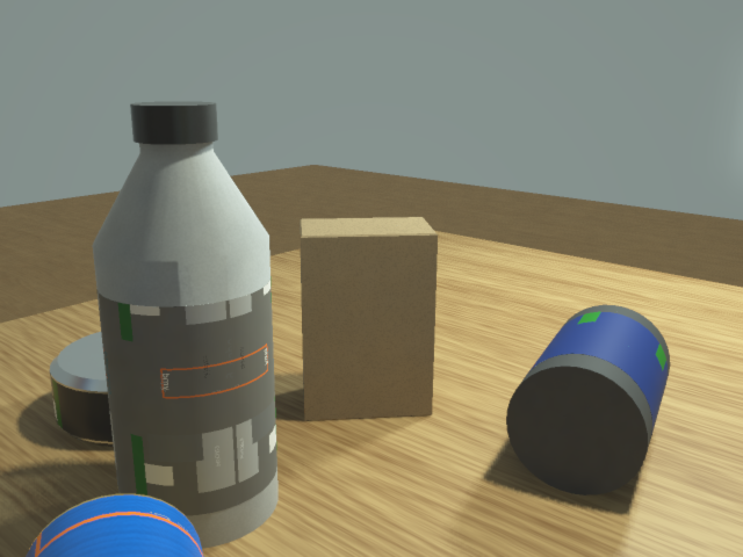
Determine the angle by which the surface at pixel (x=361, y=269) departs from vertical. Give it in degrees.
About 0°.
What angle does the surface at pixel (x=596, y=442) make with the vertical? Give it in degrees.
About 0°.
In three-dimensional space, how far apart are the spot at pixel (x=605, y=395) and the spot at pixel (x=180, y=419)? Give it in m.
About 0.17 metres.
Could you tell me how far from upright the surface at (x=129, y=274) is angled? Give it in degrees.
About 0°.
